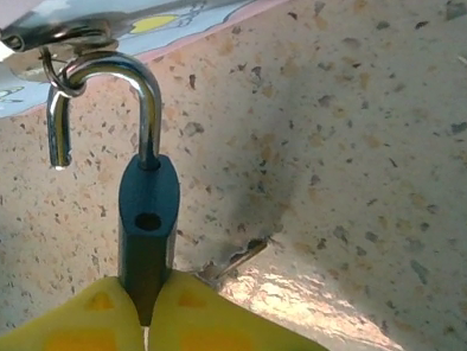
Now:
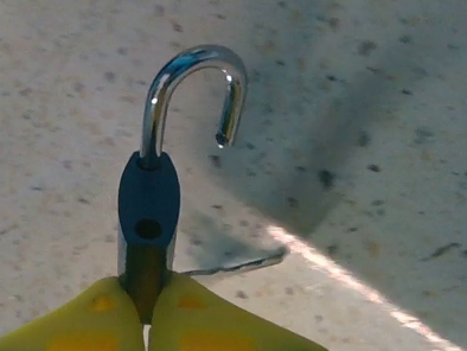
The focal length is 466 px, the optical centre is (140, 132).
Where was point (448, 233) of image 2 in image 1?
out of view
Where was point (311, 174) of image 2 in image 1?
out of view
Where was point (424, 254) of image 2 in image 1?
out of view
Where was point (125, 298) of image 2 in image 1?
on the gripper
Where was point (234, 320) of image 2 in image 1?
on the gripper
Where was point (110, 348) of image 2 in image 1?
on the gripper
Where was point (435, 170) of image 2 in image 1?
out of view
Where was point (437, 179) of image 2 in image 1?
out of view
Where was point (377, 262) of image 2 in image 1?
out of view
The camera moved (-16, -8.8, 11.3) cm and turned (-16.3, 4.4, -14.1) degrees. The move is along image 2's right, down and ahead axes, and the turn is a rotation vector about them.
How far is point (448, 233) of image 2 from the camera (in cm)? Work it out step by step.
Match in image 1: out of view, so can't triangulate
Depth by eye ≈ 8.7 cm
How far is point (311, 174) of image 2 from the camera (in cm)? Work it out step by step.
Match in image 1: out of view, so can't triangulate
Depth by eye ≈ 10.3 cm
